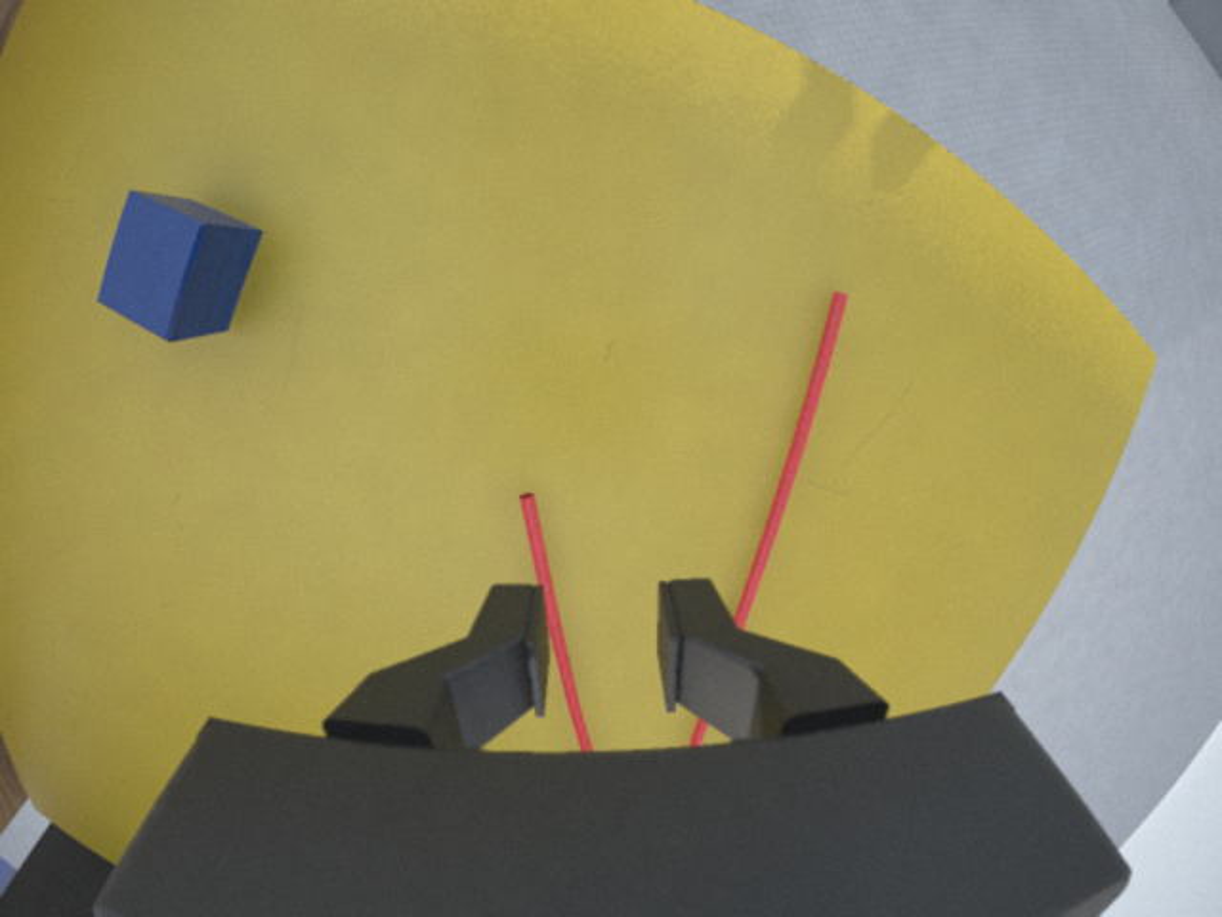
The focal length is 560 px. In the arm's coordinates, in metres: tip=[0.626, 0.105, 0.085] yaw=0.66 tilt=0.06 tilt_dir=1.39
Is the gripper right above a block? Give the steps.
Block: at (176, 266)
Spot straight below the gripper: (586, 477)
Error right in the image ≈ -0.126 m
Error up in the image ≈ 0.087 m
Image right, in the arm's axes = (cos(yaw), sin(yaw)) = (cos(0.66), sin(0.66)) = (0.790, 0.613)
Image up, in the arm's axes = (-sin(yaw), cos(yaw)) = (-0.613, 0.790)
Move = error right * image right + error up * image up = -0.126 * (0.790, 0.613) + 0.087 * (-0.613, 0.790) = (-0.153, -0.009) m
Goal = tip + move = (0.626, 0.105) + (-0.153, -0.009) = (0.473, 0.096) m
Distance to move = sqrt((-0.153)^2 + (-0.009)^2) = 0.153 m
Lined up (within 0.02 m)? 0.153 >= 0.02, so no
